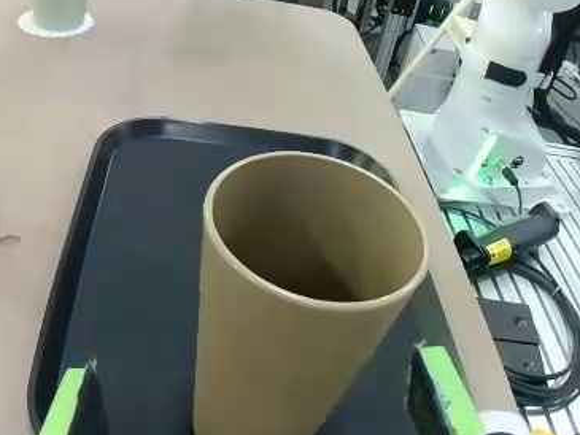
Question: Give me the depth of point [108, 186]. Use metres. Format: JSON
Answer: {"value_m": 0.440}

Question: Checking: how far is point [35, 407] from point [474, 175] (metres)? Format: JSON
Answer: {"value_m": 0.649}

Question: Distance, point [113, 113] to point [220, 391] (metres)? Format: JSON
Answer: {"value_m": 0.365}

